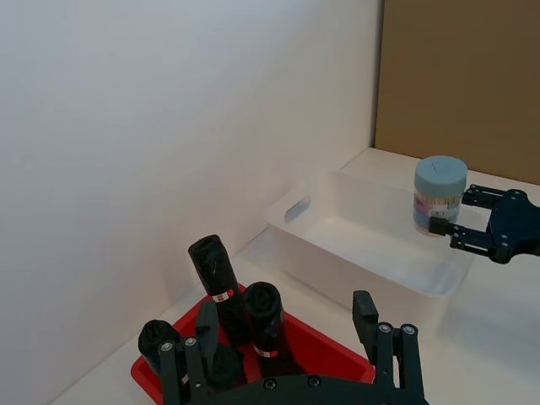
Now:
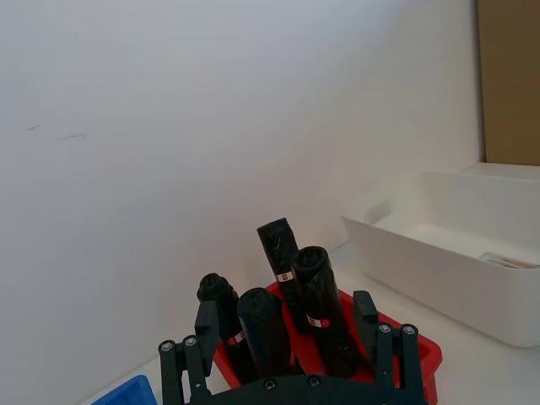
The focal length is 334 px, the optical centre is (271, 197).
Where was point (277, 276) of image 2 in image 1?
[211, 296]
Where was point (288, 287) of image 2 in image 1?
[224, 307]
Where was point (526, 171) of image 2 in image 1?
[406, 162]
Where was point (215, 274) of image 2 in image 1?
[157, 322]
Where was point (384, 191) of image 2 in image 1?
[302, 190]
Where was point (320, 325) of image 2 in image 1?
[269, 355]
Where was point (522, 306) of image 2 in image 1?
[426, 318]
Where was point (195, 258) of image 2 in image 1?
[110, 278]
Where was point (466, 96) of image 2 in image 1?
[367, 88]
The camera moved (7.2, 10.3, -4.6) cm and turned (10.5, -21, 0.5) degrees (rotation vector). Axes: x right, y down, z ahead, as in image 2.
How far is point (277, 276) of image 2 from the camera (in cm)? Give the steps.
Match in image 1: (211, 296)
Lens distortion: small
Without the rotation = (211, 296) rotated by (-10.5, 21, -0.5) degrees = (337, 368)
Disparity in y = 368 − 276 = 92 px
Pixels from centre = 368 − 197 = 171 px
Depth = (focal length × move down − pixels from centre × move ahead) ÷ disparity = (334 × 10.3 − 171 × (-4.6)) ÷ 92 = (3440.2 − (-786.6)) ÷ 92 = 4226.8 ÷ 92 = 45.9 cm
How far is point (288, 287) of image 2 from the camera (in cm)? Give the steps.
Match in image 1: (224, 307)
Lens distortion: small
Without the rotation = (224, 307) rotated by (-10.5, 21, -0.5) degrees = (351, 383)
Disparity in y = 383 − 287 = 96 px
Pixels from centre = 383 − 197 = 186 px
Depth = (focal length × move down − pixels from centre × move ahead) ÷ disparity = (334 × 10.3 − 186 × (-4.6)) ÷ 96 = (3440.2 − (-855.6)) ÷ 96 = 4295.8 ÷ 96 = 44.7 cm
